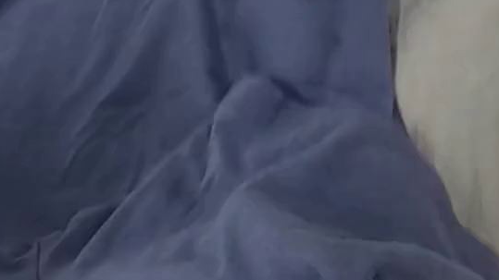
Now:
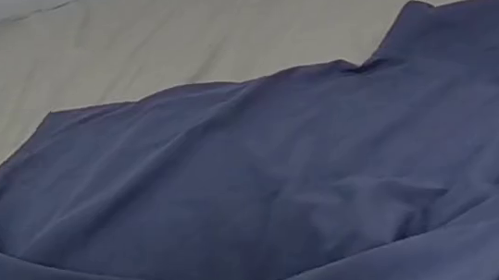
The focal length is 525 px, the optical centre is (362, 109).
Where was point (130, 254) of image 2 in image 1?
[3, 44]
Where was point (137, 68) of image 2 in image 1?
out of view
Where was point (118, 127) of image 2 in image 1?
out of view
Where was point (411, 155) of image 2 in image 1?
out of view
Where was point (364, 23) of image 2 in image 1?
out of view
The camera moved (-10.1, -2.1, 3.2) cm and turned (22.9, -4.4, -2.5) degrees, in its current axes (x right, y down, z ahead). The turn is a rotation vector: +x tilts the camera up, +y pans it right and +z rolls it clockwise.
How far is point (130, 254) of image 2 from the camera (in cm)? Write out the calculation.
In image 1: (3, 44)
Lens distortion: too large to triangulate
Depth by eye ≈ 36.0 cm
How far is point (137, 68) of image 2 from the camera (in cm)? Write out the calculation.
In image 1: out of view, so can't triangulate
Depth by eye ≈ 66.1 cm
